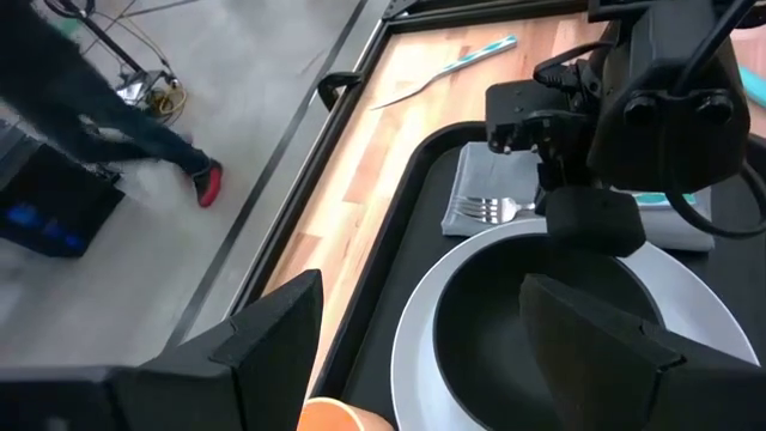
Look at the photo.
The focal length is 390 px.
> Under 8 inches from my fingertips to the fork located at (491, 210)? Answer in JSON.
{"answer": false}
> Is the orange cup located at (326, 407) positioned less than 6 inches from the arm's fingertips? Answer in JSON.
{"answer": false}
